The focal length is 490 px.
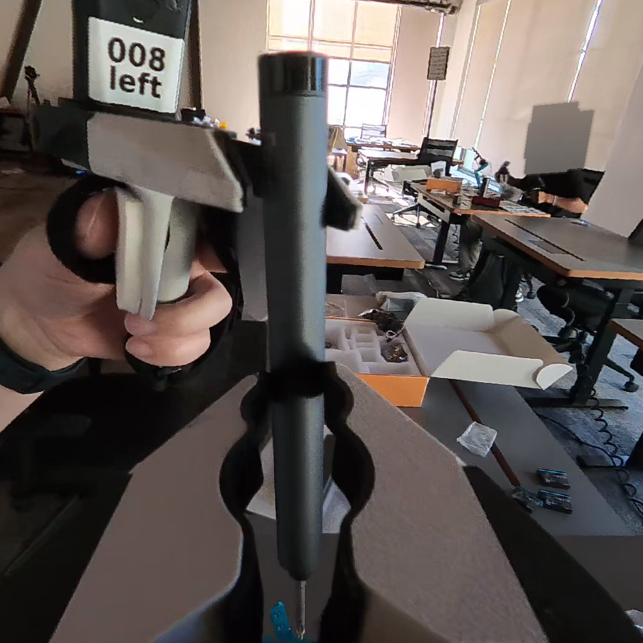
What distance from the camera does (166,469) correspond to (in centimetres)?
9.0

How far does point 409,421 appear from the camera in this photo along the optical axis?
0.350 feet

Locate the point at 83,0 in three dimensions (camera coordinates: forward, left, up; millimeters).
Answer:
(215, 94, 120)

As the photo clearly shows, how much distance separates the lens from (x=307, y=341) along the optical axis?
0.131 meters

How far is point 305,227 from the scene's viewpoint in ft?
0.407

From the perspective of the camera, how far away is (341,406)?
0.378 ft

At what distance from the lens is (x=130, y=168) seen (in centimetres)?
13.7

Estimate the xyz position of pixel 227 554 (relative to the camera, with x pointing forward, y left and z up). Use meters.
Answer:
(0.071, 0.015, -0.037)

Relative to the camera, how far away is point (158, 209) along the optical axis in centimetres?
14.7

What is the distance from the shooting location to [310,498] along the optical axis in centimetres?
14.1

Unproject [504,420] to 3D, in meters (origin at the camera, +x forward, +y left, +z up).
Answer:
(1.169, -0.438, -0.253)

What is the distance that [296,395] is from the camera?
0.440 ft
